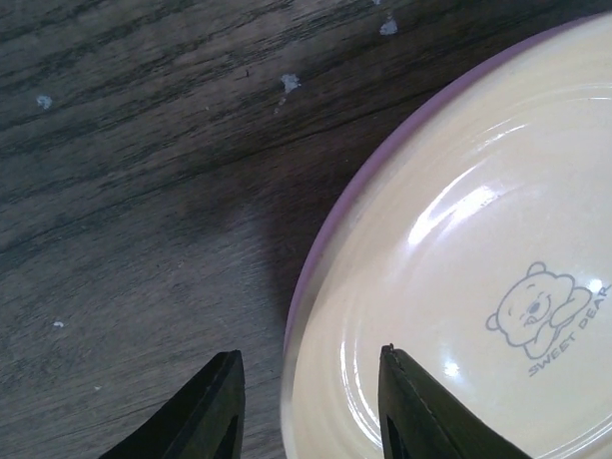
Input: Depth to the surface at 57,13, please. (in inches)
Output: Estimated at 4.0 in.
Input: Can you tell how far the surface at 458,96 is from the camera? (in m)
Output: Somewhere near 0.091 m.
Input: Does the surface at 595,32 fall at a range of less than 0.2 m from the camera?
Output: Yes.
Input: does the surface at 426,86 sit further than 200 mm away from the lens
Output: No.
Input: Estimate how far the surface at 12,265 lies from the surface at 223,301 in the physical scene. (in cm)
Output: About 6.7 cm apart.
